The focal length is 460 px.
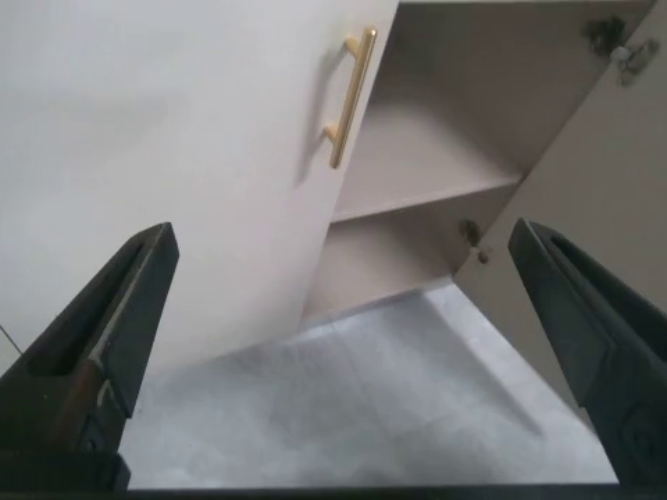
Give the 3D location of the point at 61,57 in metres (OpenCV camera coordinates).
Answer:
(-0.161, -0.114, 0.260)

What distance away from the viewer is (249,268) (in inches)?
22.92

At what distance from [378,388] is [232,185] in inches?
23.97

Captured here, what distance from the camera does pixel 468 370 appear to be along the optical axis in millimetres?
979

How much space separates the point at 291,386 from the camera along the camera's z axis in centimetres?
86.6

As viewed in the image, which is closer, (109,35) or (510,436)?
(109,35)

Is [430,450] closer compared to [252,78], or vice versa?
[252,78]

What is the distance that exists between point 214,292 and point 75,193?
268 millimetres

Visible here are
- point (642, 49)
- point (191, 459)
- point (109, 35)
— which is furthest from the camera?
point (191, 459)

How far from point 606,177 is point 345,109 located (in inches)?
17.35

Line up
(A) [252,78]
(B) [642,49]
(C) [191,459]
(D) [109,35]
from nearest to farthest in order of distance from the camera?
(D) [109,35] → (A) [252,78] → (B) [642,49] → (C) [191,459]

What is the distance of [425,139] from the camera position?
0.763 meters

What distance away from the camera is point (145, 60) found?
29.5 cm

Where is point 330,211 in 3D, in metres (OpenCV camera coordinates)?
(-0.005, -0.048, 0.568)

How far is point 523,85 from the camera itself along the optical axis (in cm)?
71.6

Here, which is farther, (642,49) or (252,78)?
(642,49)

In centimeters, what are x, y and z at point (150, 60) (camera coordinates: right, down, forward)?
(-12.3, -12.7, 29.7)

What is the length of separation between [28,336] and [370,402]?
2.019ft

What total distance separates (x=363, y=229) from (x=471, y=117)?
30.4 cm

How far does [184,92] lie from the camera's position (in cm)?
33.2

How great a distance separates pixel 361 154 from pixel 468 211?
289 millimetres

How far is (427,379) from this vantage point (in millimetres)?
942

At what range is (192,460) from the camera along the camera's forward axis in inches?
29.43
